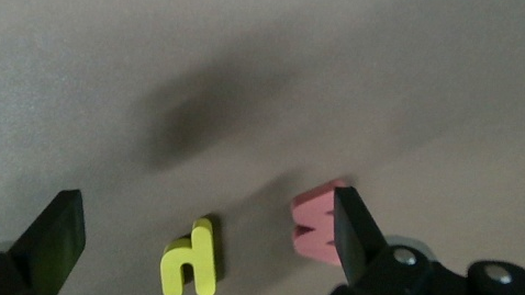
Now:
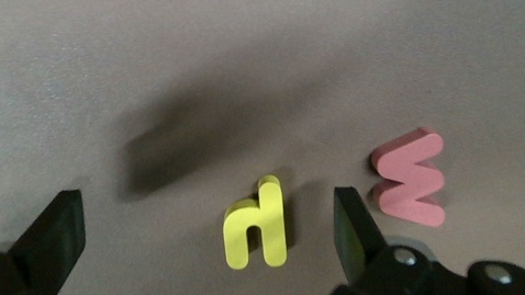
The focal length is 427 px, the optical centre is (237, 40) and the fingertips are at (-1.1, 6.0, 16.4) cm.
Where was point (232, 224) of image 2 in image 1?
[168, 261]
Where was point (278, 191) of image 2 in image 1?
[208, 235]
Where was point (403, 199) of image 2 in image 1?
[315, 242]
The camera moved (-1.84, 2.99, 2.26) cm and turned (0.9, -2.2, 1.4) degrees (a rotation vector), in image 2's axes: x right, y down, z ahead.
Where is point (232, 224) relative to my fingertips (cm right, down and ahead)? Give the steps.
Match in image 1: (168, 261)
Lens distortion: small
Corrected for the turn = (168, 261) rotated by (-0.9, 2.2, -1.4) degrees = (190, 270)
Parallax in y = 270 − 224 = 46 px
Pixels from centre = 270 − 40 = 230 px
Depth = (focal length × move down − pixels from centre × move ahead) / parallax = (427 × 2.99 − 230 × 2.26) / 46 = (1276.73 − 519.8) / 46 = 756.93 / 46 = 16.5 cm
Right of the camera = (x − centre x) × depth / focal length = (232 − 237) × 16.5 / 427 = -0.2 cm
Down from the camera = (y − centre y) × depth / focal length = (224 − 40) × 16.5 / 427 = 7.1 cm
From the fingertips = (right, down, depth) − fingertips = (-0.2, 7.1, 16.5) − (-1.1, 6.0, 16.4) = (0.9, 1.1, 0.1) cm
Would closing now pinch that exact spot? maybe
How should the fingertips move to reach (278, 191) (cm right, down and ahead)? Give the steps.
Match in image 1: (208, 235)
Lens distortion: small
Corrected for the turn = (208, 235) rotated by (-0.9, 2.2, -1.4) degrees = (229, 243)
Parallax in y = 243 − 191 = 52 px
Pixels from centre = 243 − 40 = 203 px
Depth = (focal length × move down − pixels from centre × move ahead) / parallax = (427 × 2.99 − 203 × 2.26) / 52 = (1276.73 − 458.78) / 52 = 817.95 / 52 = 15.7 cm
Right of the camera = (x − centre x) × depth / focal length = (278 − 237) × 15.7 / 427 = 1.5 cm
Down from the camera = (y − centre y) × depth / focal length = (191 − 40) × 15.7 / 427 = 5.6 cm
From the fingertips = (right, down, depth) − fingertips = (1.5, 5.6, 15.7) − (-1.1, 6.0, 16.4) = (2.6, -0.4, -0.7) cm
Would closing now pinch that exact spot? maybe
